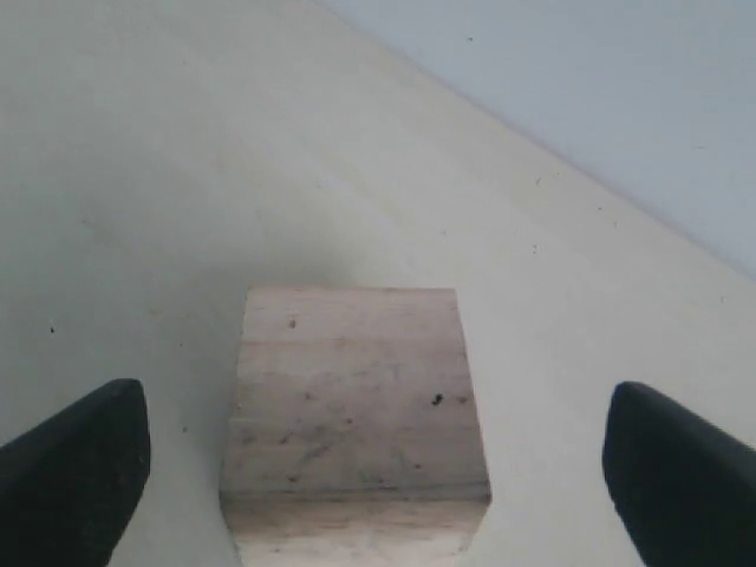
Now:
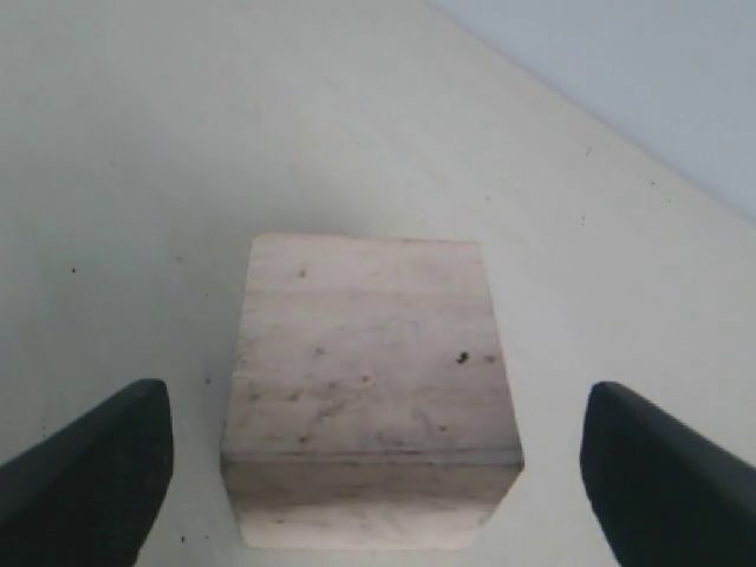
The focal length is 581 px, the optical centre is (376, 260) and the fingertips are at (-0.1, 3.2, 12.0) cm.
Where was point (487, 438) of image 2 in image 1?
[458, 474]
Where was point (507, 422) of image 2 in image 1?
[476, 459]
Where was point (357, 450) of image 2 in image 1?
[341, 488]
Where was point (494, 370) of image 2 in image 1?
[465, 410]
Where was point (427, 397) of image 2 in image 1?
[404, 437]
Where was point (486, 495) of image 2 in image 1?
[460, 525]
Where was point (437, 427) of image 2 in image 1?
[413, 465]
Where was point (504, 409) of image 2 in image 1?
[474, 447]
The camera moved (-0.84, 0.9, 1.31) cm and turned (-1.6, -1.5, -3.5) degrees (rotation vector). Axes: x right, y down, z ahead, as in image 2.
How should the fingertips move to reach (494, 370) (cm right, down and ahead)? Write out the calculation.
In image 1: (465, 410)
Lens distortion: small
Without the rotation = (465, 410) rotated by (1.6, 1.5, 3.5) degrees = (471, 399)
Parallax in y = 399 - 370 = 29 px
Pixels from centre = 399 - 260 = 139 px
Depth = (focal length * move down - pixels from centre * move ahead) / parallax = (581 * 0.9 - 139 * 1.31) / 29 = (522.9 - 182.09) / 29 = 340.81 / 29 = 11.8 cm
Right of the camera = (x - centre x) * depth / focal length = (494 - 376) * 11.8 / 581 = 2.4 cm
Down from the camera = (y - centre y) * depth / focal length = (370 - 260) * 11.8 / 581 = 2.2 cm
From the fingertips = (right, down, depth) - fingertips = (2.4, 2.2, 11.8) - (-0.1, 3.2, 12.0) = (2.5, -1.0, -0.2) cm
Between the fingers? maybe
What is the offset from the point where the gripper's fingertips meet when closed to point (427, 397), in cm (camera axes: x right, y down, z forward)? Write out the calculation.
In image 1: (404, 437)
Lens distortion: small
Without the rotation = (404, 437) rotated by (1.6, 1.5, 3.5) degrees = (409, 421)
Parallax in y = 421 - 397 = 24 px
Pixels from centre = 421 - 260 = 161 px
Depth = (focal length * move down - pixels from centre * move ahead) / parallax = (581 * 0.9 - 161 * 1.31) / 24 = (522.9 - 210.91) / 24 = 311.99 / 24 = 13.0 cm
Right of the camera = (x - centre x) * depth / focal length = (427 - 376) * 13.0 / 581 = 1.1 cm
Down from the camera = (y - centre y) * depth / focal length = (397 - 260) * 13.0 / 581 = 3.1 cm
From the fingertips = (right, down, depth) - fingertips = (1.1, 3.1, 13.0) - (-0.1, 3.2, 12.0) = (1.2, -0.1, 1.0) cm
Between the fingers? maybe
